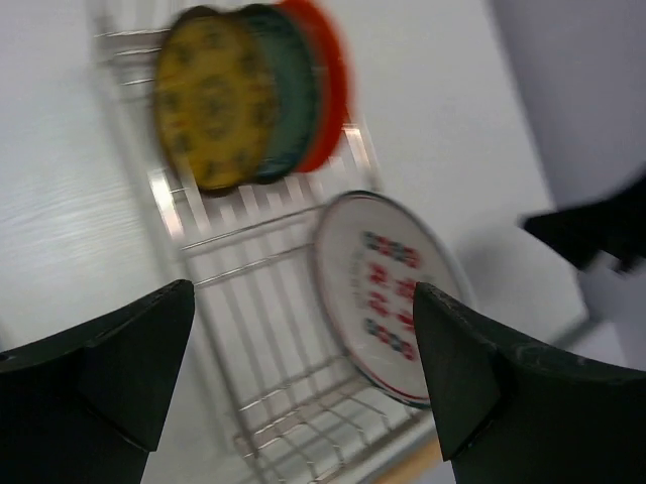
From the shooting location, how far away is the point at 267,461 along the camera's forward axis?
42.2cm

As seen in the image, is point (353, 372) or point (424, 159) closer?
point (353, 372)

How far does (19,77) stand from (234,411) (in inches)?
14.68

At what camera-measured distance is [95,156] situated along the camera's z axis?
37.5 cm

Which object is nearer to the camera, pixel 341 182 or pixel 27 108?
pixel 27 108

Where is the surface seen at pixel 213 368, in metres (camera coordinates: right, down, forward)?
(-0.102, 0.123, 0.397)

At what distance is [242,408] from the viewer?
0.402 meters

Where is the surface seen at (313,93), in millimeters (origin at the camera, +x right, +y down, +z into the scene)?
(-2, -119, 308)

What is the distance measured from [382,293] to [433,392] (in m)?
0.247

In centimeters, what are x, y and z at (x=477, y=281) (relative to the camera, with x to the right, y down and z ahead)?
(23.9, 5.3, 58.0)

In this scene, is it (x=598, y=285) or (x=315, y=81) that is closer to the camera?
(x=315, y=81)

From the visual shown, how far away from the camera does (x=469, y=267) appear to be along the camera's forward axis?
57.5 cm

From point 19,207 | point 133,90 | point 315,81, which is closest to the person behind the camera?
point 315,81

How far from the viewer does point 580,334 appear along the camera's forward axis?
2.209 ft

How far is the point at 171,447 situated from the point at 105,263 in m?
0.188

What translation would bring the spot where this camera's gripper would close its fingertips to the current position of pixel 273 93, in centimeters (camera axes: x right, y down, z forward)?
(-2.6, -13.1, 14.5)

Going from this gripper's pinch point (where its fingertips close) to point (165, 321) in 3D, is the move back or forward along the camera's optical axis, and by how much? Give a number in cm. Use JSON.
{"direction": "back", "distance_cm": 2.8}

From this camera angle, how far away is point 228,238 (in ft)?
1.351

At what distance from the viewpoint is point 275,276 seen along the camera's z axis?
1.415 ft

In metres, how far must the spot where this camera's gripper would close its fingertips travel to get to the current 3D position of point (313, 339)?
0.310

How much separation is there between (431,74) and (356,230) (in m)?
0.345

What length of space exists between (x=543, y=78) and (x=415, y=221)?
57.3cm

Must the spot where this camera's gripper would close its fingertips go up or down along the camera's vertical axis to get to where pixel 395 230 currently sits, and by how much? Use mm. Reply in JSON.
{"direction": "up", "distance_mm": 29}

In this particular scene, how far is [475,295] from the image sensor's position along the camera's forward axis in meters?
0.584

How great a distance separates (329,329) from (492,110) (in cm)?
44.3

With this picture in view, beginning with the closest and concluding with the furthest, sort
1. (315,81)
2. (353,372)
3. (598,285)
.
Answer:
(315,81), (353,372), (598,285)

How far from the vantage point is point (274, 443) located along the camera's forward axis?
1.401 feet
